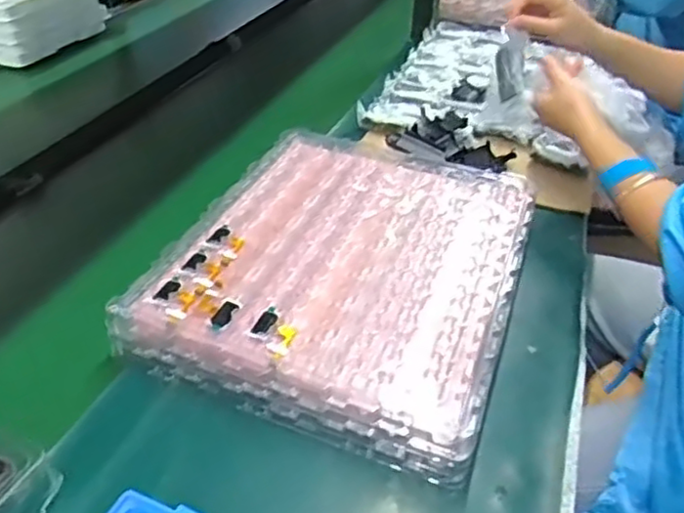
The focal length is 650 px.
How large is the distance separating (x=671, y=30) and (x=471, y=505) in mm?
1315

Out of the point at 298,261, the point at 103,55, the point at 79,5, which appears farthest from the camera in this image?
the point at 103,55

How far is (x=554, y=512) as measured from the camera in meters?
0.475

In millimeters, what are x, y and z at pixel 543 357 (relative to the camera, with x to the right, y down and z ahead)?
(177, 88, 595)

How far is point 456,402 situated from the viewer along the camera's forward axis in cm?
49.8

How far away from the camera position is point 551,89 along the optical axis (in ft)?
2.532

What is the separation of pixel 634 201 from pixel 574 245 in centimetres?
9.0

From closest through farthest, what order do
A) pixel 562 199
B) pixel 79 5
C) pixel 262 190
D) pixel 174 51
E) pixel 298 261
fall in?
1. pixel 298 261
2. pixel 262 190
3. pixel 562 199
4. pixel 79 5
5. pixel 174 51

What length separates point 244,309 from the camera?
1.802 ft

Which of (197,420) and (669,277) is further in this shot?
(669,277)

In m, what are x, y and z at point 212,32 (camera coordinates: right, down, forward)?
(-0.333, -0.575, 1.630)

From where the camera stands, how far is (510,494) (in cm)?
47.7

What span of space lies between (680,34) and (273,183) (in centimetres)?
114.5

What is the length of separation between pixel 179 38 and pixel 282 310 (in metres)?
1.206

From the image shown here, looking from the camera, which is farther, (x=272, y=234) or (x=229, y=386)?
(x=272, y=234)

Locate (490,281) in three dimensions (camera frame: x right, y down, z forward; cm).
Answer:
(13.4, 2.2, 61.0)

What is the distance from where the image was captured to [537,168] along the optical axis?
852 mm

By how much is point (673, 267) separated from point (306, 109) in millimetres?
671

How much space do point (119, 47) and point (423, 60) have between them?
69.6 cm

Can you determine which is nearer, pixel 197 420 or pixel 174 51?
pixel 197 420

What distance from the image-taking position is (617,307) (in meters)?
0.999

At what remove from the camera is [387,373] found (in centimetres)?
50.8

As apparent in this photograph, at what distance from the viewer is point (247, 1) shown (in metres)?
1.736
